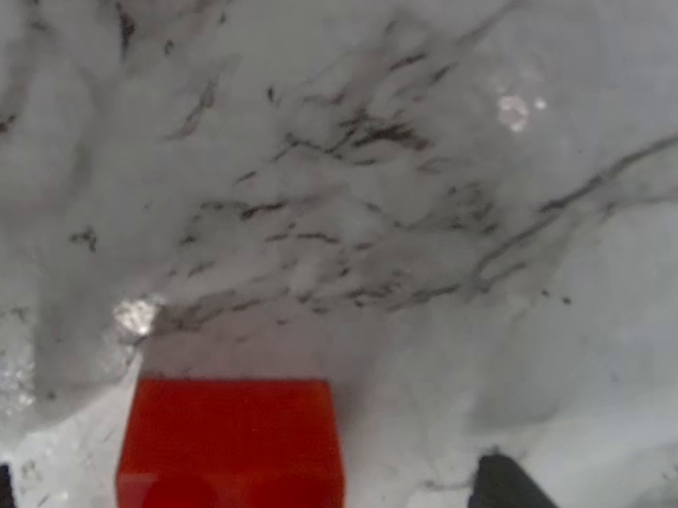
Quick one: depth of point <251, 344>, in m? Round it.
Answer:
The depth is 0.11 meters.
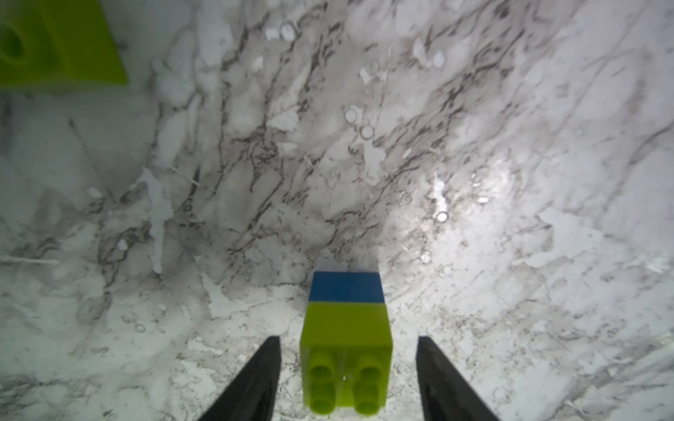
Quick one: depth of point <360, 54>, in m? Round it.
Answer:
The depth is 0.08 meters.
